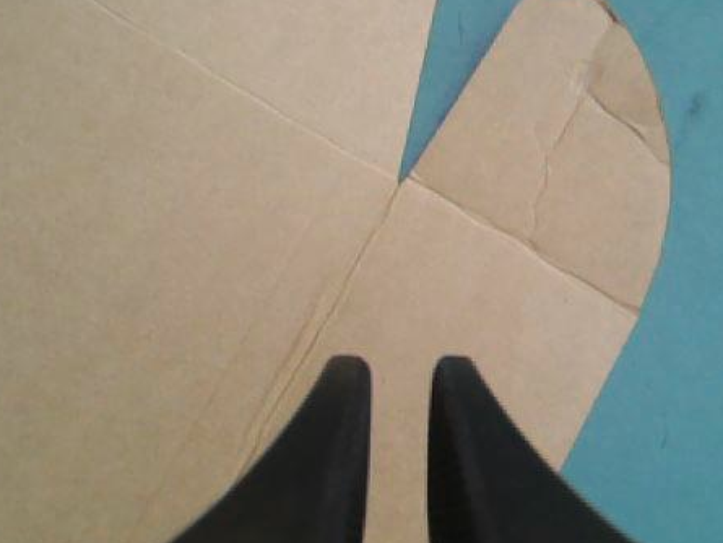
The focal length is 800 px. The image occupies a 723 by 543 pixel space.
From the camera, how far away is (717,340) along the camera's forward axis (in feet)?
0.981

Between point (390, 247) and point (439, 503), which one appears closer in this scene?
point (439, 503)

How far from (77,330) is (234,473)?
0.247 feet

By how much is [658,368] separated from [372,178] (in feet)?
0.417

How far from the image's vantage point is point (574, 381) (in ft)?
0.976

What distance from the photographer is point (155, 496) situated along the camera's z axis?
0.952 ft

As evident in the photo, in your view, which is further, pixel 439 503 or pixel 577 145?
pixel 577 145

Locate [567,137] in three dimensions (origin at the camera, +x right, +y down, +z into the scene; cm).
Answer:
(7.9, -5.1, 30.3)

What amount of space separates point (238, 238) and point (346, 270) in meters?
0.042

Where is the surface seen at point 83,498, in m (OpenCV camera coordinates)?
(-0.095, 0.077, 0.290)

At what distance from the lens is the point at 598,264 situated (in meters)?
0.300

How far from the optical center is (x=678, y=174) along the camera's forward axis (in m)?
0.302

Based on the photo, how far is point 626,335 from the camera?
299mm

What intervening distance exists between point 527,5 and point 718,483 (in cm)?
19.2

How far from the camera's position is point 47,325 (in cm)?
29.3

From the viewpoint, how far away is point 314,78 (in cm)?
30.1

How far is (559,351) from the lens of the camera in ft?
0.978

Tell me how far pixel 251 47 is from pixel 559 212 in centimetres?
13.3

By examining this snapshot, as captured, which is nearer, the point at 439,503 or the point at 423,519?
the point at 439,503

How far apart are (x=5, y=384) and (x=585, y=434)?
20.6 centimetres

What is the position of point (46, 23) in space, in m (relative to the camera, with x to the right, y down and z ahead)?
(-0.117, -0.092, 0.299)
